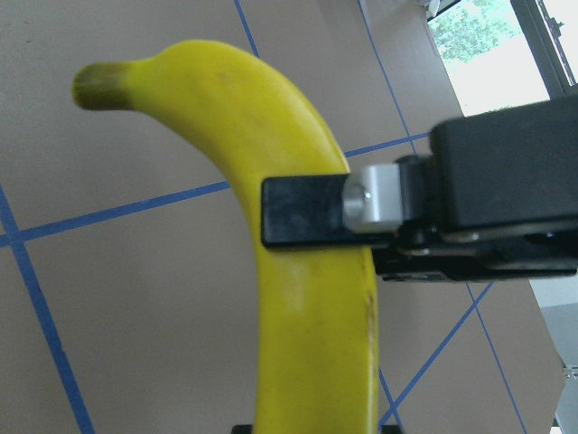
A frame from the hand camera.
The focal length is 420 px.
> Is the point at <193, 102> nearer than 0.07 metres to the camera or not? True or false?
false
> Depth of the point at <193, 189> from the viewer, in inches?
The camera is 19.6 inches from the point at <193, 189>.
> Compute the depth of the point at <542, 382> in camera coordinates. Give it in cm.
It's about 109.4 centimetres away.
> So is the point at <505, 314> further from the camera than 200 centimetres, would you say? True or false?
false
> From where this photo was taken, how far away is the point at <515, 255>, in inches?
Estimated at 4.8 inches.
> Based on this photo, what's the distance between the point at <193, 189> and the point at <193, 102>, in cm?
It's about 36.5 centimetres.
